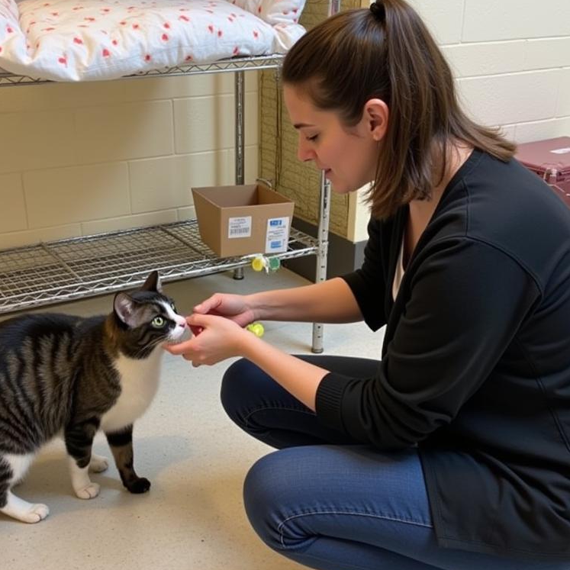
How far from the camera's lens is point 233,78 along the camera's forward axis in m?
2.65

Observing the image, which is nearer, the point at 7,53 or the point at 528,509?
the point at 528,509

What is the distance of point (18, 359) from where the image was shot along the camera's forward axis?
149cm

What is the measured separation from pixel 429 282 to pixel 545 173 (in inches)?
70.7

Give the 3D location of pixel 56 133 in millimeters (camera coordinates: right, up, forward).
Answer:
(-725, 480, 2408)

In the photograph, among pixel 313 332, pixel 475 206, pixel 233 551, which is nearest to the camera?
pixel 475 206

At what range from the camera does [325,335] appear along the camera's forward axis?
234cm

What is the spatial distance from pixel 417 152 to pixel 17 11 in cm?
124

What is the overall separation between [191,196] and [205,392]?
0.95 m

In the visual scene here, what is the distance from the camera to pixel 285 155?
106 inches

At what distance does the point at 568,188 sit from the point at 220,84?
4.15 feet

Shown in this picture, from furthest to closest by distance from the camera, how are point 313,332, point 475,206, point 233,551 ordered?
1. point 313,332
2. point 233,551
3. point 475,206

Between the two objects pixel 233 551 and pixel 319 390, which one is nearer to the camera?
pixel 319 390

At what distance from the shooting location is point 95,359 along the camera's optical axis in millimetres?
1498

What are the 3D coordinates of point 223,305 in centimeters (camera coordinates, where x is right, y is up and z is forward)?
(-12, -4, 146)

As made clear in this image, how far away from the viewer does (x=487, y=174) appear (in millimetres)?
1060

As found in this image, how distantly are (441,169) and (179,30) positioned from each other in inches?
38.0

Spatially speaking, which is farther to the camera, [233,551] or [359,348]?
[359,348]

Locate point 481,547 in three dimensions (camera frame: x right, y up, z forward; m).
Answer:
(0.28, -0.37, 1.08)

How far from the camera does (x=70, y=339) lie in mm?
1542

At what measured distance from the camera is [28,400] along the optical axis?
1.48 m

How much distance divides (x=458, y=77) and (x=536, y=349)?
6.02 feet

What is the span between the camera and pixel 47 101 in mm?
2360
